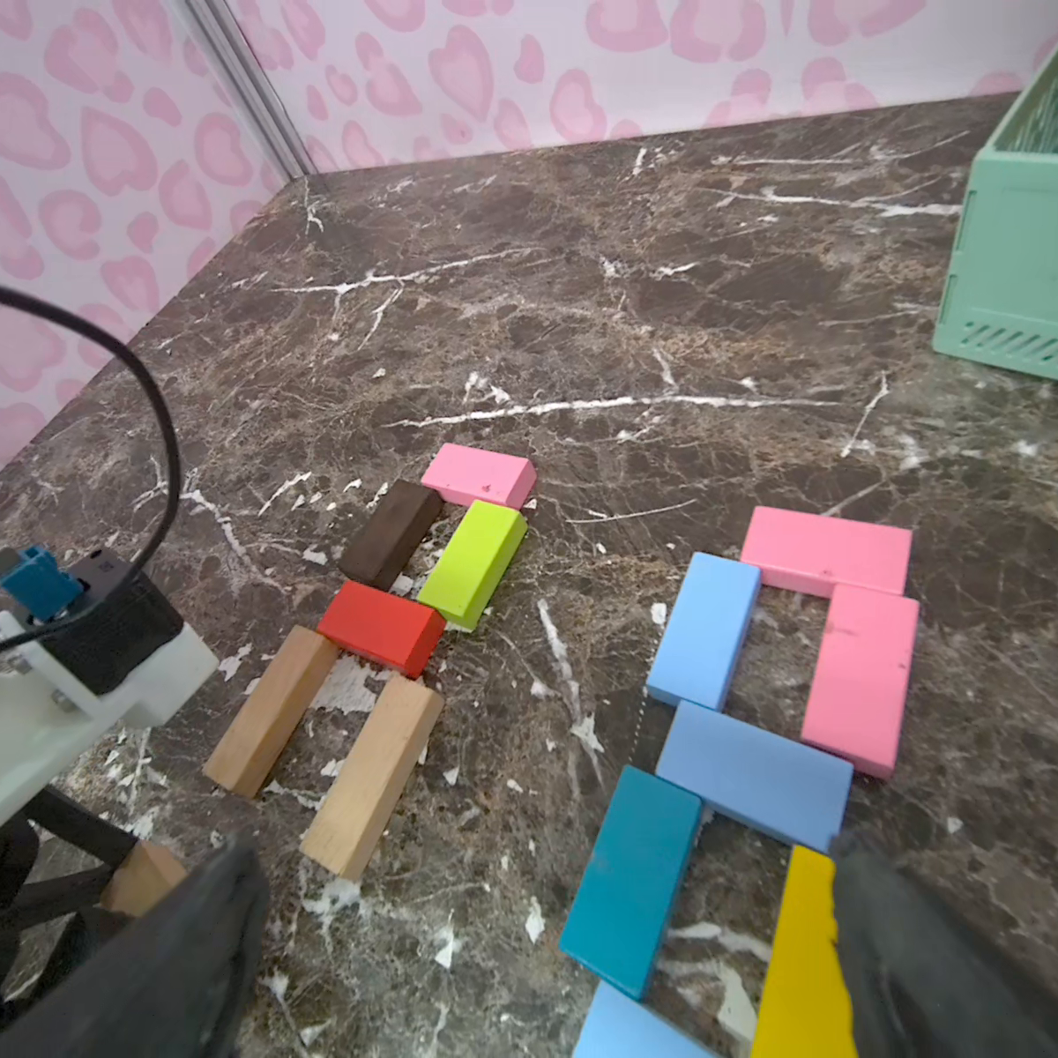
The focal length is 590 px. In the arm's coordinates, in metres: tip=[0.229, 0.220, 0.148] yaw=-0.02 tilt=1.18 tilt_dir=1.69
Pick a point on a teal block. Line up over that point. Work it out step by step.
Teal block: at (632, 881)
Going straight down, the gripper lands at: (676, 966)
Offset right in the picture: about -0.009 m
Offset up in the picture: about 0.021 m
Picture right, in the arm's axes = (cos(yaw), sin(yaw)) = (cos(-0.02), sin(-0.02)) = (1.000, -0.020)
Picture up, in the arm's axes = (-sin(yaw), cos(yaw)) = (0.020, 1.000)
Move = offset right * picture right + offset up * picture up = -0.009 * (1.000, -0.020) + 0.021 * (0.020, 1.000) = (-0.009, 0.021) m
New position = tip + move = (0.229, 0.220) + (-0.009, 0.021) = (0.220, 0.241) m
Length of the move = sqrt((-0.009)^2 + 0.021^2) = 0.023 m
Lined up before the move (within 0.02 m)? 0.023 >= 0.02, so no
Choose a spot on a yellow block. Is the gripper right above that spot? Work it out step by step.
Yellow block: at (804, 953)
Going straight down, the gripper lands at: (676, 966)
Offset right in the picture: about 0.040 m
Offset up in the picture: about 0.001 m
Picture right, in the arm's axes = (cos(yaw), sin(yaw)) = (cos(-0.02), sin(-0.02)) = (1.000, -0.020)
Picture up, in the arm's axes = (-sin(yaw), cos(yaw)) = (0.020, 1.000)
Move = offset right * picture right + offset up * picture up = 0.040 * (1.000, -0.020) + 0.001 * (0.020, 1.000) = (0.040, 0.000) m
New position = tip + move = (0.229, 0.220) + (0.040, 0.000) = (0.269, 0.220) m
Length of the move = sqrt(0.040^2 + 0.000^2) = 0.040 m
Lined up (within 0.02 m)? 0.040 >= 0.02, so no
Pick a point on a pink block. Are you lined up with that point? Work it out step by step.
Pink block: at (479, 473)
Going straight down, the gripper lands at: (676, 966)
Offset right in the picture: about -0.077 m
Offset up in the picture: about 0.209 m
Picture right, in the arm's axes = (cos(yaw), sin(yaw)) = (cos(-0.02), sin(-0.02)) = (1.000, -0.020)
Picture up, in the arm's axes = (-sin(yaw), cos(yaw)) = (0.020, 1.000)
Move = offset right * picture right + offset up * picture up = -0.077 * (1.000, -0.020) + 0.209 * (0.020, 1.000) = (-0.073, 0.211) m
New position = tip + move = (0.229, 0.220) + (-0.073, 0.211) = (0.156, 0.431) m
Length of the move = sqrt((-0.073)^2 + 0.211^2) = 0.223 m
Lined up (within 0.02 m)? 0.223 >= 0.02, so no
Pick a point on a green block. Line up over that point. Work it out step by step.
Green block: at (475, 564)
Going straight down, the gripper lands at: (676, 966)
Offset right in the picture: about -0.076 m
Offset up in the picture: about 0.155 m
Picture right, in the arm's axes = (cos(yaw), sin(yaw)) = (cos(-0.02), sin(-0.02)) = (1.000, -0.020)
Picture up, in the arm's axes = (-sin(yaw), cos(yaw)) = (0.020, 1.000)
Move = offset right * picture right + offset up * picture up = -0.076 * (1.000, -0.020) + 0.155 * (0.020, 1.000) = (-0.073, 0.157) m
New position = tip + move = (0.229, 0.220) + (-0.073, 0.157) = (0.156, 0.377) m
Length of the move = sqrt((-0.073)^2 + 0.157^2) = 0.173 m
Lined up before the move (within 0.02 m)? 0.173 >= 0.02, so no
